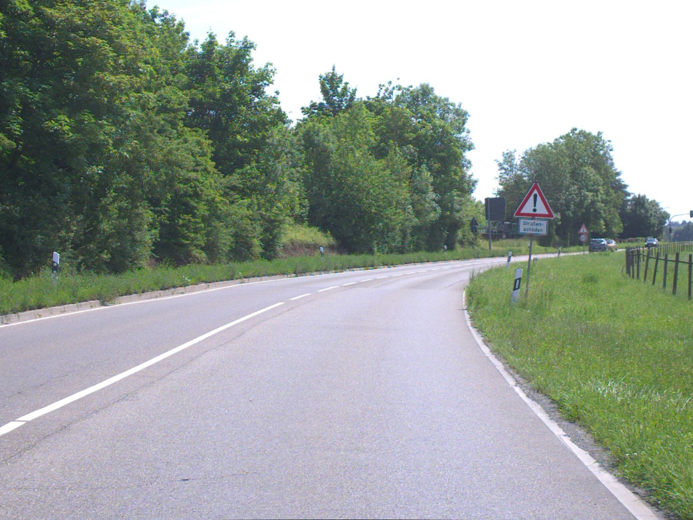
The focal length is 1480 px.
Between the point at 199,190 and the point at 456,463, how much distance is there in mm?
49063

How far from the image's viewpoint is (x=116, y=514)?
781 cm

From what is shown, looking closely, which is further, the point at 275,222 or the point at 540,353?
the point at 275,222

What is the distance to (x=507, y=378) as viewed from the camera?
16.4 m

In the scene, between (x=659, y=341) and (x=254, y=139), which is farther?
(x=254, y=139)

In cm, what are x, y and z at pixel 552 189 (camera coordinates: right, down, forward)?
(427, -145, 3086)

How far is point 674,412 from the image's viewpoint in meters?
11.6

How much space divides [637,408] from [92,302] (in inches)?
787

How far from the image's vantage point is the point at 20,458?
9706mm

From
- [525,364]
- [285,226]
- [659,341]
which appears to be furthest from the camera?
[285,226]

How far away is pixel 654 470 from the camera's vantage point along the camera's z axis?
923cm

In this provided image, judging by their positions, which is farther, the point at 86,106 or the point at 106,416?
the point at 86,106

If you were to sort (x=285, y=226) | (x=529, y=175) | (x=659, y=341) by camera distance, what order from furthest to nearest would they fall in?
(x=285, y=226)
(x=529, y=175)
(x=659, y=341)

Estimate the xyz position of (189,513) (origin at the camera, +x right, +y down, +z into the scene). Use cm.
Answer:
(-84, 134, 791)

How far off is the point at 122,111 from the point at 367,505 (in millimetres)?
37462

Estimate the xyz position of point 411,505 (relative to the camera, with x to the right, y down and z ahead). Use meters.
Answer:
(0.37, 1.37, 8.39)

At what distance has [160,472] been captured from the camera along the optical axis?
936 centimetres

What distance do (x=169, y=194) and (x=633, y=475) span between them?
48.2 metres

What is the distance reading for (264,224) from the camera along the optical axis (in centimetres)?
6704

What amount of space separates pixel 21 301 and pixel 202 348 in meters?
7.36

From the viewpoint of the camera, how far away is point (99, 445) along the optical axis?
10343 mm

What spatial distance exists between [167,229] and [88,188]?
238 inches

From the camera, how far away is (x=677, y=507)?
8.29m
